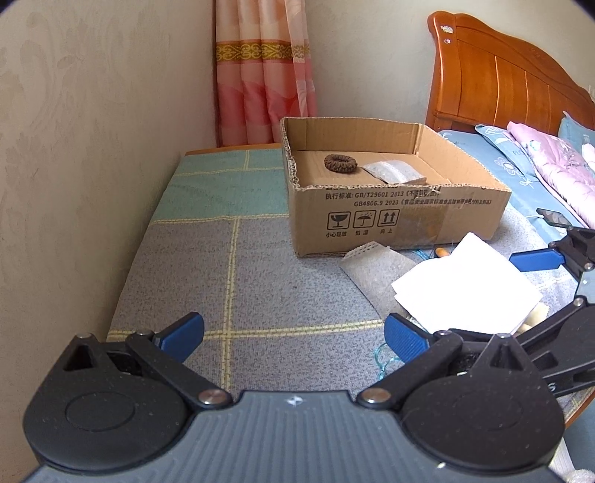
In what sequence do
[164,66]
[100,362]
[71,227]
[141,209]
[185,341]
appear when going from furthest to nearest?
[164,66] > [141,209] > [71,227] > [185,341] > [100,362]

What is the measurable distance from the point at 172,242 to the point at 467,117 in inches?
52.08

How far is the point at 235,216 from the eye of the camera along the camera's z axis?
1.034 feet

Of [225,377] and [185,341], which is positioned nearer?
[185,341]

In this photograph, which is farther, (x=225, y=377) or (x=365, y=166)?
(x=365, y=166)

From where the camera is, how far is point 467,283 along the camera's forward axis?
188 millimetres

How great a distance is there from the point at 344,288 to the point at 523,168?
104.4cm

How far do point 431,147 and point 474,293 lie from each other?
307 millimetres

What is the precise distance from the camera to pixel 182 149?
469mm

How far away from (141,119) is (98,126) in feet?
0.343

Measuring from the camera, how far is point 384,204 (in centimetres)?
23.0

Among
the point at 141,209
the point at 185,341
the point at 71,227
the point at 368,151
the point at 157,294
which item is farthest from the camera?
the point at 368,151

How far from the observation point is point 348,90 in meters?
1.096

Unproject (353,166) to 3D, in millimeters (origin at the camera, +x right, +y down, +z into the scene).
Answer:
(81, -115, 365)

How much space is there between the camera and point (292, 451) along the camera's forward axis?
43 mm

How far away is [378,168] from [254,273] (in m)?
0.222

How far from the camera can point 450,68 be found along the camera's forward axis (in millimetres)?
874

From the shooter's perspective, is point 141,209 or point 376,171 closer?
point 141,209

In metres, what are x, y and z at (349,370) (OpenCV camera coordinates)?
(0.039, 0.086, 0.181)

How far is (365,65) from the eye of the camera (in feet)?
3.342

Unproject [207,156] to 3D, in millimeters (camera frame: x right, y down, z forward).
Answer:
(-151, -163, 448)

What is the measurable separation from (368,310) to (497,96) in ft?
4.630

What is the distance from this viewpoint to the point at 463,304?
0.584ft
